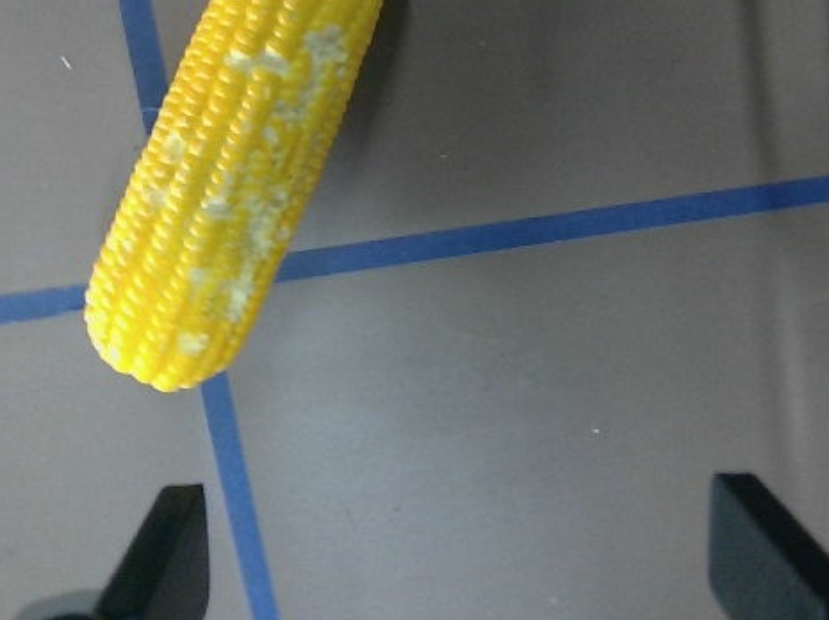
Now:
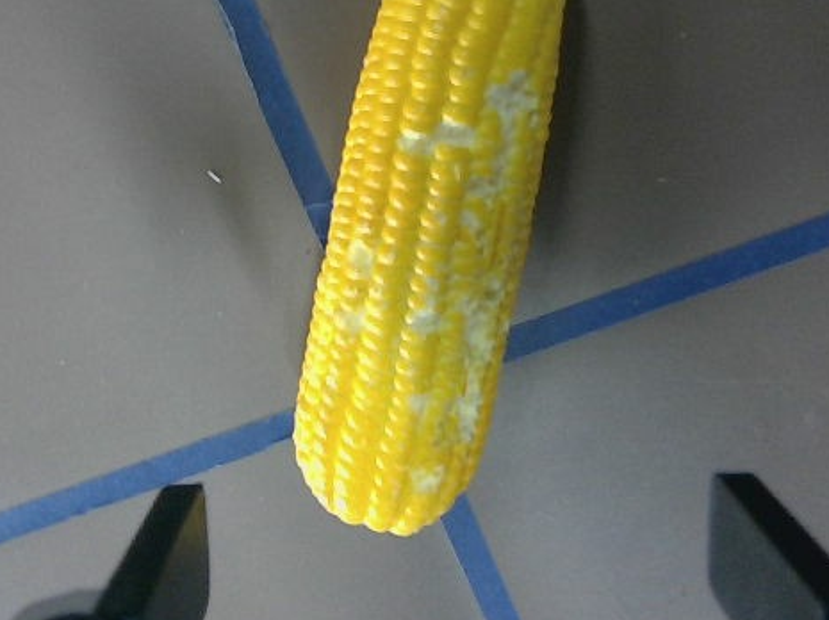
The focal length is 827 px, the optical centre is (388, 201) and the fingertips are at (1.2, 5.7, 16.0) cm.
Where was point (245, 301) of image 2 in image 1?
[69, 178]
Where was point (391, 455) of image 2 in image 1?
[165, 314]
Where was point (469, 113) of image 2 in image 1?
[288, 48]
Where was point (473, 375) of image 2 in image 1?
[248, 265]
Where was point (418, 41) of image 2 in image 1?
out of view
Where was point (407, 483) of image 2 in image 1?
[174, 342]
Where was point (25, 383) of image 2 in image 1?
out of view
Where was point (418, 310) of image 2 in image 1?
[212, 198]
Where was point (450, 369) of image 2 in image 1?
[229, 254]
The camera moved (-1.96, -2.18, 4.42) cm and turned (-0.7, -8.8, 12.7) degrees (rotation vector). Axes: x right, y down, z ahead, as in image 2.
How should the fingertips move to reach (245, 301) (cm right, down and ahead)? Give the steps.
Match in image 1: (69, 178)
Lens distortion: small
With the camera's turn undone = (69, 178) rotated by (0.7, 8.8, -12.7) degrees = (208, 223)
Disparity in y = 223 - 301 = -78 px
Pixels from centre = 223 - 201 = 22 px
Depth = (focal length × move down - pixels from centre × move ahead) / disparity = (827 × (-2.18) - 22 × 4.42) / (-78) = (-1802.86 - 97.24) / (-78) = -1900.1 / (-78) = 24.4 cm
Right of the camera = (x - centre x) × depth / focal length = (245 - 388) × 24.4 / 827 = -4.2 cm
Down from the camera = (y - centre y) × depth / focal length = (301 - 201) × 24.4 / 827 = 3.0 cm
Offset = (right, down, depth) - fingertips = (-4.2, 3.0, 24.4) - (1.2, 5.7, 16.0) = (-5.4, -2.7, 8.4) cm
Would closing now pinch that exact spot? no
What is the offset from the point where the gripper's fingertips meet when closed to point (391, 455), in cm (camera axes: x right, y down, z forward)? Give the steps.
Match in image 1: (165, 314)
Lens distortion: small
With the camera's turn undone = (165, 314) rotated by (0.7, 8.8, -12.7) degrees = (324, 332)
Disparity in y = 332 - 455 = -123 px
Pixels from centre = 332 - 201 = 131 px
Depth = (focal length × move down - pixels from centre × move ahead) / disparity = (827 × (-2.18) - 131 × 4.42) / (-123) = (-1802.86 - 579.02) / (-123) = -2381.88 / (-123) = 19.4 cm
Right of the camera = (x - centre x) × depth / focal length = (391 - 388) × 19.4 / 827 = 0.1 cm
Down from the camera = (y - centre y) × depth / focal length = (455 - 201) × 19.4 / 827 = 6.0 cm
Offset = (right, down, depth) - fingertips = (0.1, 6.0, 19.4) - (1.2, 5.7, 16.0) = (-1.1, 0.3, 3.4) cm
Would closing now pinch that exact spot? no
